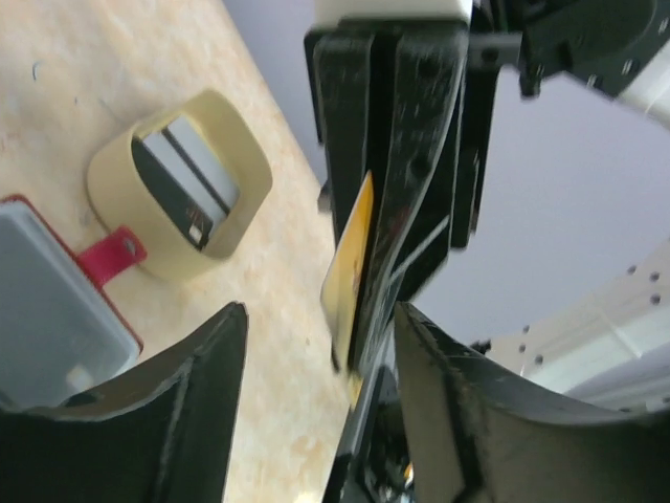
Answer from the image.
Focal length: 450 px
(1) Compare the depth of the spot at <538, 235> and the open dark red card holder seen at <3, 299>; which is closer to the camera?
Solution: That would be the open dark red card holder seen at <3, 299>.
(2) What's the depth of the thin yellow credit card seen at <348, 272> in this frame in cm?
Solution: Roughly 16.7 centimeters.
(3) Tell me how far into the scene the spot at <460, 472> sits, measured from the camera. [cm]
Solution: The camera is 7.2 centimeters from the spot at <460, 472>.
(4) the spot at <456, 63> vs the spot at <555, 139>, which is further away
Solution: My answer is the spot at <555, 139>.
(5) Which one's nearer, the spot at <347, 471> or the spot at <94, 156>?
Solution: The spot at <94, 156> is the nearer one.
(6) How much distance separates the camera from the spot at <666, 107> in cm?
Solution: Approximately 25.1 centimeters.
